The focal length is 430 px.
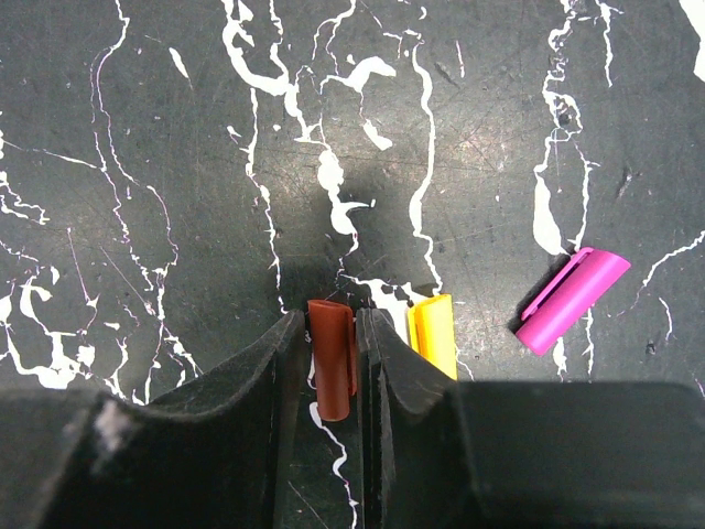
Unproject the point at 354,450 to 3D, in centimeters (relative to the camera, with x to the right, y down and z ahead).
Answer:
(0.0, 6.7, 16.0)

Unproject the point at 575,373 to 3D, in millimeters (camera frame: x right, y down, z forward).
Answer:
(80, 38, 155)

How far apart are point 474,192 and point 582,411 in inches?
4.74

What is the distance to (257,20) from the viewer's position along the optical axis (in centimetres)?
13.8

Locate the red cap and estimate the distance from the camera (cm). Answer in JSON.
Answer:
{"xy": [329, 380], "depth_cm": 14.7}

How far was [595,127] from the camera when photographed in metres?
0.14

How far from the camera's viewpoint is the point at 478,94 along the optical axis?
0.14 metres

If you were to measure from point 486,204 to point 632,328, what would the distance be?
2.73 inches

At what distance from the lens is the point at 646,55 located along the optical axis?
0.14 metres

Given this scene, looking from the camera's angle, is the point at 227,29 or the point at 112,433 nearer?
the point at 112,433

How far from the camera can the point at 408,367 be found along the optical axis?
9.1 cm

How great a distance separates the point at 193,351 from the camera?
155 millimetres

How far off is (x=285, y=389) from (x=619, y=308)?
0.396 ft

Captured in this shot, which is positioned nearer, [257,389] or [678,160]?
[257,389]

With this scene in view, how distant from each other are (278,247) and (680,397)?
12.7 centimetres

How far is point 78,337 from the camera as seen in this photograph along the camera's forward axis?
154 mm

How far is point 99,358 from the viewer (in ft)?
0.51
